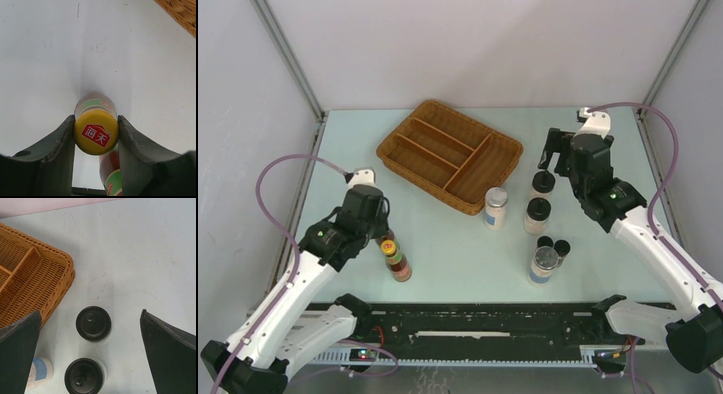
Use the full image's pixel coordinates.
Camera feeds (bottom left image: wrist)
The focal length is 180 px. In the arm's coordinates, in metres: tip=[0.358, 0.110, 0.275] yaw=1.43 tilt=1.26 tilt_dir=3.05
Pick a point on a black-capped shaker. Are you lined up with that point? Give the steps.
Black-capped shaker: pixel (92, 322)
Going straight down, the gripper lands at: (109, 345)
Gap right in the picture ≈ -0.020 m
Gap up in the picture ≈ 0.028 m
Picture right, in the arm's axes = (cos(yaw), sin(yaw)) = (cos(1.43), sin(1.43)) = (0.140, 0.990)
Picture up, in the arm's axes = (-sin(yaw), cos(yaw)) = (-0.990, 0.140)
Move = gap right · picture right + gap up · picture up = -0.020 · (0.140, 0.990) + 0.028 · (-0.990, 0.140) = (-0.031, -0.016) m
Goal = tip + move = (0.358, 0.110) + (-0.031, -0.016) = (0.327, 0.094) m
Length of the move = √((-0.031)² + (-0.016)²) = 0.035 m
Lined up (within 0.02 m)? 0.035 ≥ 0.02, so no
